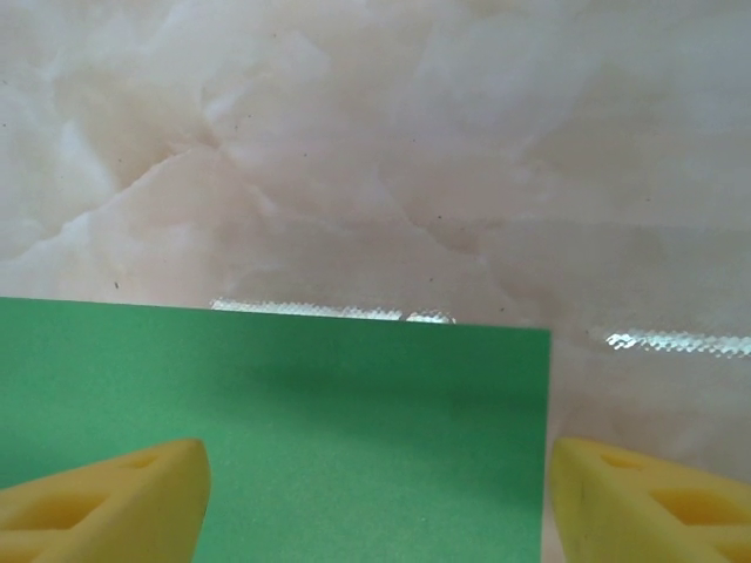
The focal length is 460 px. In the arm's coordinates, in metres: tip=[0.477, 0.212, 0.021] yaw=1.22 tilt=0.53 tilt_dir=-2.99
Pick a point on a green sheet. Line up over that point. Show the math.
Green sheet: at (369, 440)
Where the gripper would land: (388, 447)
Offset right in the image ~ -0.005 m
Offset up in the image ~ 0.001 m
Image right, in the arm's axes = (cos(yaw), sin(yaw)) = (cos(1.22), sin(1.22)) = (0.344, 0.939)
Image up, in the arm's axes = (-sin(yaw), cos(yaw)) = (-0.939, 0.344)
Move = offset right * image right + offset up * image up = -0.005 * (0.344, 0.939) + 0.001 * (-0.939, 0.344) = (-0.003, -0.004) m
Goal = tip + move = (0.477, 0.212) + (-0.003, -0.004) = (0.474, 0.208) m
Length of the move = sqrt((-0.003)**2 + (-0.004)**2) = 0.005 m
Already lined up (within 0.02 m)? 0.005 < 0.02, so yes
